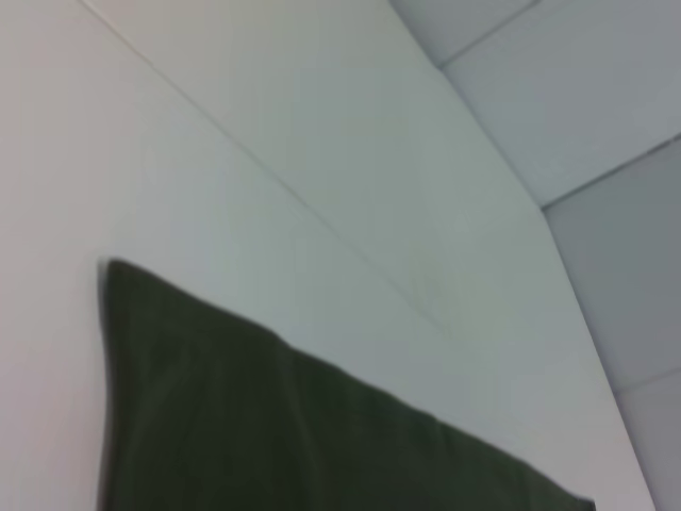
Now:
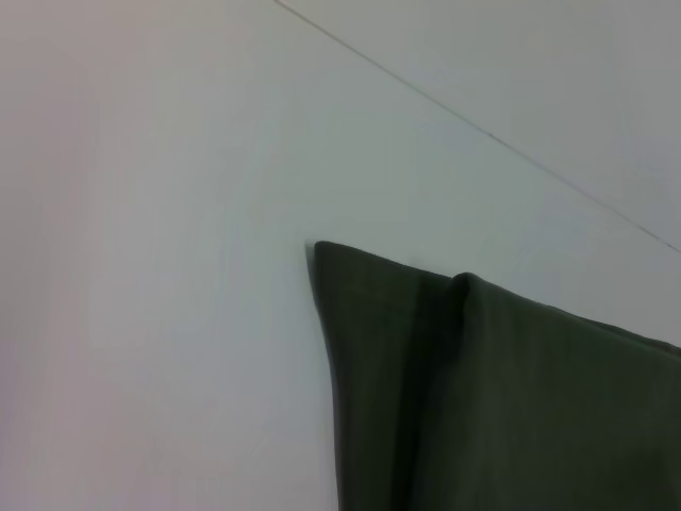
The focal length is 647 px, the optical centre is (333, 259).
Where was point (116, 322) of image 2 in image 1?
out of view
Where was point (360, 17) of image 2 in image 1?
[178, 50]
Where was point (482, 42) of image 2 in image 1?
[294, 108]
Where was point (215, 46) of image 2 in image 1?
[14, 27]
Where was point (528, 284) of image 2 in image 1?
[308, 327]
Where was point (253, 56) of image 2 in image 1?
[55, 50]
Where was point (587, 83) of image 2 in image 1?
[382, 169]
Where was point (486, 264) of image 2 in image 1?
[271, 301]
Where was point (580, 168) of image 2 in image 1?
[368, 237]
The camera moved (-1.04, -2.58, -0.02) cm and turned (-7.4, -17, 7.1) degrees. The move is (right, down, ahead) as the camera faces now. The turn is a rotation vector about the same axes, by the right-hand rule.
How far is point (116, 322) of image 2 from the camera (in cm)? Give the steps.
Same point in image 1: out of view, so can't triangulate
Depth ≈ 19.0 cm
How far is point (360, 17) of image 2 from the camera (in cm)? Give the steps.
Same point in image 1: (178, 50)
Lens distortion: small
With the camera's turn undone = (178, 50) rotated by (7.4, 17, -7.1) degrees = (340, -29)
Parallax in y = -29 - 17 = -46 px
Pixels from centre = -29 - 259 = -288 px
Depth = (focal length · move down - pixels from centre · move ahead) / parallax = (647 · (-2.58) - (-288) · (-0.02)) / (-46) = (-1669.26 - 5.76) / (-46) = -1675.02 / (-46) = 36.4 cm
